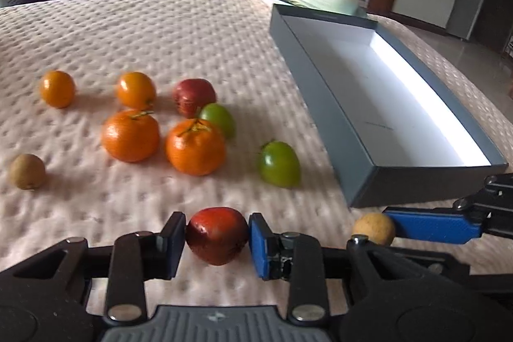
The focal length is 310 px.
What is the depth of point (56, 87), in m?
0.236
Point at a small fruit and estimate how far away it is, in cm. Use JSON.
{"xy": [217, 233], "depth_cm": 14.1}
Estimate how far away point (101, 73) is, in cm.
29.7
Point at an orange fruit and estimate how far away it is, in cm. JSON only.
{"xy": [196, 144], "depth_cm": 19.3}
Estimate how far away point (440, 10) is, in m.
2.270
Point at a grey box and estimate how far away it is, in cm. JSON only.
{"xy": [400, 139], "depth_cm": 26.2}
